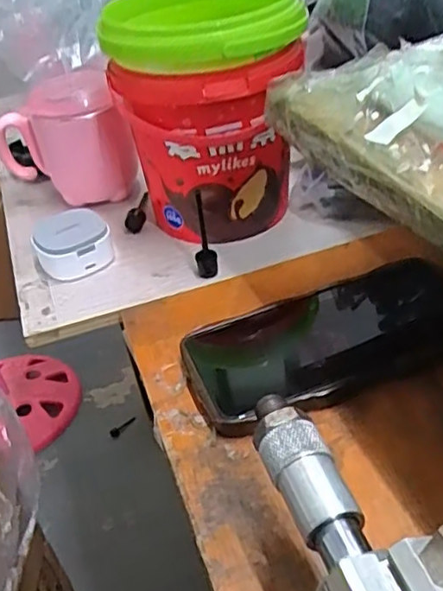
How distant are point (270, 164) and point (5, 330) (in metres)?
1.336

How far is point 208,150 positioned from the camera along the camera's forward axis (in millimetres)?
419

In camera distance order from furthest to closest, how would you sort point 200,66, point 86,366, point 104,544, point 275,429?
point 86,366 > point 104,544 > point 200,66 > point 275,429

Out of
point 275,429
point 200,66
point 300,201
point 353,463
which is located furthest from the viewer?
point 300,201

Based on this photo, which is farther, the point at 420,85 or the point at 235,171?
the point at 235,171

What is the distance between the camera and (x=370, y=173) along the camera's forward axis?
10.23 inches

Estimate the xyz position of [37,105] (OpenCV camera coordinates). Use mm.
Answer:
(-142, -146, 492)

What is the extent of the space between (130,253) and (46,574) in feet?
1.914

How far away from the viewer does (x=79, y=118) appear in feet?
1.583

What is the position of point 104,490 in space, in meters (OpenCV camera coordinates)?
(-0.222, 0.368, 1.169)

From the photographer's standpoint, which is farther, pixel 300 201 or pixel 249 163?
pixel 300 201

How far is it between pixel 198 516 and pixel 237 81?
25.7 centimetres

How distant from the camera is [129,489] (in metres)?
1.168

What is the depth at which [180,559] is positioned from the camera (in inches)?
41.72

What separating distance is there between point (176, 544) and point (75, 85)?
2.717 feet

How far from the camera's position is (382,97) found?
27.8 cm

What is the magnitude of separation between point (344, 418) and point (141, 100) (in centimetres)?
24.1

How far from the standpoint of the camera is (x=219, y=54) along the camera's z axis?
37.6 centimetres

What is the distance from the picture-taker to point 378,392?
0.337m

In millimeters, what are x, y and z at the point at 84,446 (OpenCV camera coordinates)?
(-277, 304, 1252)

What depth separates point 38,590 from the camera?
81.5 cm

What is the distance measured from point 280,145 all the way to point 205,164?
5.8 cm
